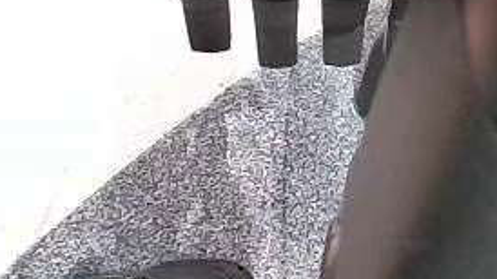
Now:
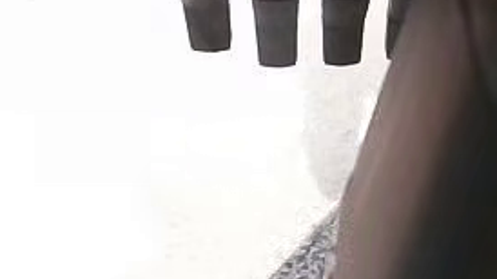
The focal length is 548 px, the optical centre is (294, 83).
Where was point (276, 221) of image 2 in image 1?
out of view
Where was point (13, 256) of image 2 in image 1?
out of view
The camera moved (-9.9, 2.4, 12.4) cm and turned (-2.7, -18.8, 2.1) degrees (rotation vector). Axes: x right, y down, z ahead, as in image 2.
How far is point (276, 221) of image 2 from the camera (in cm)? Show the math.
In image 1: out of view, so can't triangulate
Estimated depth ≈ 51.0 cm
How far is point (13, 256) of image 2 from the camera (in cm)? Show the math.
In image 1: out of view, so can't triangulate
Estimated depth ≈ 53.2 cm
